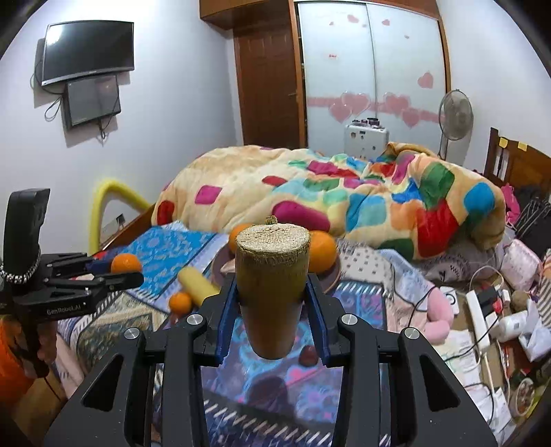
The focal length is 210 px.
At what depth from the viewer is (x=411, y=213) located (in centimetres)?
49.5

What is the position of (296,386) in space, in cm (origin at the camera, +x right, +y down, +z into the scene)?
(2.7, 16.0, 17.0)

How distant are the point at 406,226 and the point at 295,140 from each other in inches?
92.82

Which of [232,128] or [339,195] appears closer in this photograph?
[339,195]

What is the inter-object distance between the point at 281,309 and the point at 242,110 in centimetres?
297.9

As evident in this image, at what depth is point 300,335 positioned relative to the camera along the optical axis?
22.8cm

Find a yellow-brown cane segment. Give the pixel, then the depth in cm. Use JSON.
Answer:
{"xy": [272, 275], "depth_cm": 8.9}

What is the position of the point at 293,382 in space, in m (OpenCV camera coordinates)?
(0.025, 0.157, 0.175)

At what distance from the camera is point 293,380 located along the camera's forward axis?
17.7 cm

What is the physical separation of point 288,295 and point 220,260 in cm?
25.7

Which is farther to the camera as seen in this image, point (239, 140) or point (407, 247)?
point (239, 140)

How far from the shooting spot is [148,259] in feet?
1.239

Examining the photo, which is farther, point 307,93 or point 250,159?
point 307,93

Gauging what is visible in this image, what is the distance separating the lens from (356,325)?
0.068 metres

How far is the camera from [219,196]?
26.49 inches

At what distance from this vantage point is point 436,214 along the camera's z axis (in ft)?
1.526

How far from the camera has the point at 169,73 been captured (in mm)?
1358

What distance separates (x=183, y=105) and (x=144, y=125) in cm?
53.9
